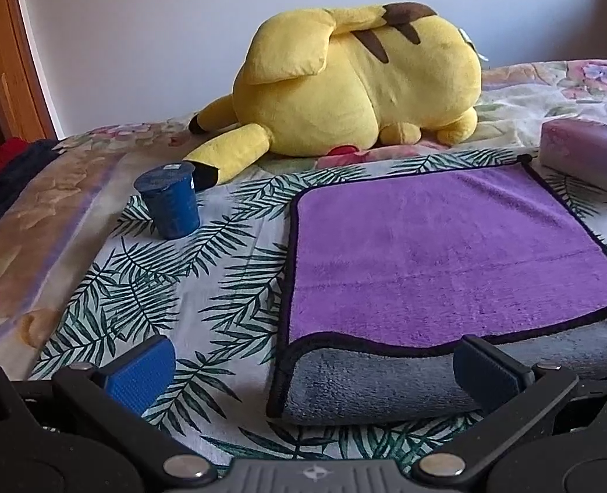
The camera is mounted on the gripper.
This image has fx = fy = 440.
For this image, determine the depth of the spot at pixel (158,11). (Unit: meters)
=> 1.370m
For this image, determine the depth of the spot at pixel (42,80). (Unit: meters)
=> 1.457m
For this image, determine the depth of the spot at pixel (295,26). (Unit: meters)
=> 0.539m
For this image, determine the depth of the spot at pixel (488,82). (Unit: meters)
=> 0.784m
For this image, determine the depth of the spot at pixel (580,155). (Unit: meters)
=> 0.406m
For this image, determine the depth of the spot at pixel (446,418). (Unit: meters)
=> 0.224m
